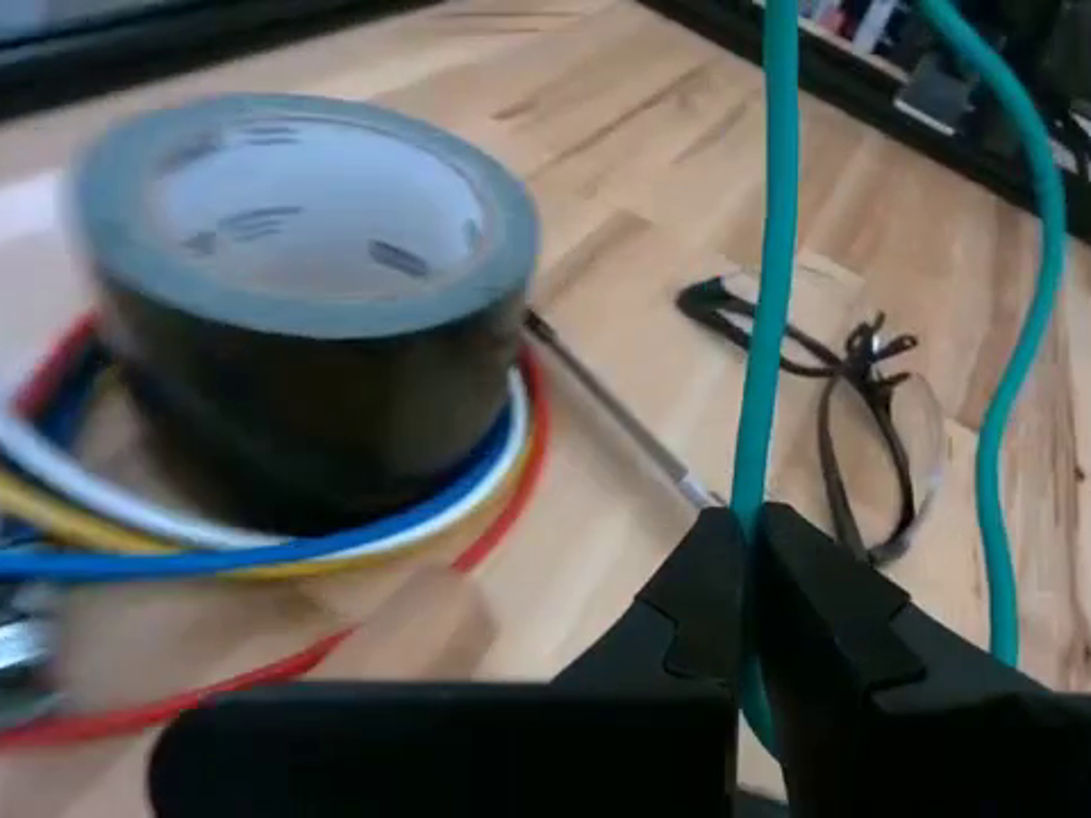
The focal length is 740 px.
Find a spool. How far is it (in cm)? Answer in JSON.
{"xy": [312, 235], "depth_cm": 21.9}
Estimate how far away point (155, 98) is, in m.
0.30
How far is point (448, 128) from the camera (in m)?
0.37
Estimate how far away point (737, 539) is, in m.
0.09
